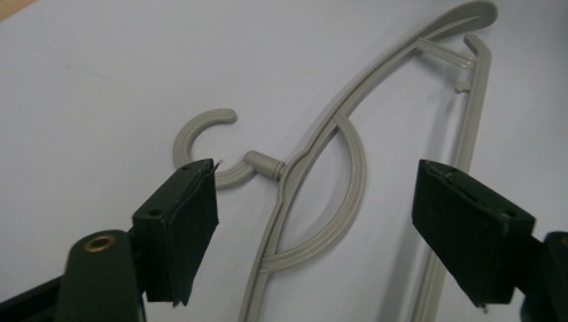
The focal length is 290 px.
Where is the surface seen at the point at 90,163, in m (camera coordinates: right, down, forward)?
(-0.134, 0.002, 0.201)

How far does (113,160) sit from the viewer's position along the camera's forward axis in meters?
0.202

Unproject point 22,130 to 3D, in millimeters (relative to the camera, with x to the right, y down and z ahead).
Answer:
(-192, -21, 212)

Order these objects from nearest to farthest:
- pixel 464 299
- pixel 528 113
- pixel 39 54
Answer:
pixel 464 299 < pixel 528 113 < pixel 39 54

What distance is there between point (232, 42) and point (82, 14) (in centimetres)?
14.8

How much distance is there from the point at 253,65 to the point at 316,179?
113 millimetres

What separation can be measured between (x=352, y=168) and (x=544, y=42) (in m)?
0.221

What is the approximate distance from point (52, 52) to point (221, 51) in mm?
145

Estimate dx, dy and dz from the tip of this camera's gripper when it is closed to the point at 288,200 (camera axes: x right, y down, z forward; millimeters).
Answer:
(-7, 19, 71)

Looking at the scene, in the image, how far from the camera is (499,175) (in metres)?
0.197

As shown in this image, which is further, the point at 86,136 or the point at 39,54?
the point at 39,54

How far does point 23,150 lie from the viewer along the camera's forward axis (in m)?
0.205

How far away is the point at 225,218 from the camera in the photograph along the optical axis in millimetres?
184

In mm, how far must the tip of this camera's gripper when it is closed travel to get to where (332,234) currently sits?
73

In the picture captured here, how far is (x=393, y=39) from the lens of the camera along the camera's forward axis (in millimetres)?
256

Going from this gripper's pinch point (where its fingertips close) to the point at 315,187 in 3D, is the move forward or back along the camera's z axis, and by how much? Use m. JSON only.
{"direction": "forward", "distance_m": 0.081}

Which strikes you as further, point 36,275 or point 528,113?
point 528,113

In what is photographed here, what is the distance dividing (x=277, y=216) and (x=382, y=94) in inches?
5.06

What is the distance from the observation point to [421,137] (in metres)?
0.210

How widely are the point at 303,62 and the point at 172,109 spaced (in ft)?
0.370

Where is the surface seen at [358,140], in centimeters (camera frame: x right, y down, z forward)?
(5.1, -1.3, 19.8)

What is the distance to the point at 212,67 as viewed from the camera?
0.240 m

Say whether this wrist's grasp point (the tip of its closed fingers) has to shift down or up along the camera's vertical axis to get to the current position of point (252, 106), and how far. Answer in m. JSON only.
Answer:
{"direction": "up", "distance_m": 0.047}

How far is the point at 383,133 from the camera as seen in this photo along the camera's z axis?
8.33 inches

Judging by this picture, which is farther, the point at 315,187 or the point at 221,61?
the point at 221,61

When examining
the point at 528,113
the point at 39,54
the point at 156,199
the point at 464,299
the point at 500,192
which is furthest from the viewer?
the point at 39,54

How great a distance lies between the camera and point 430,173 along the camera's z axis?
90mm
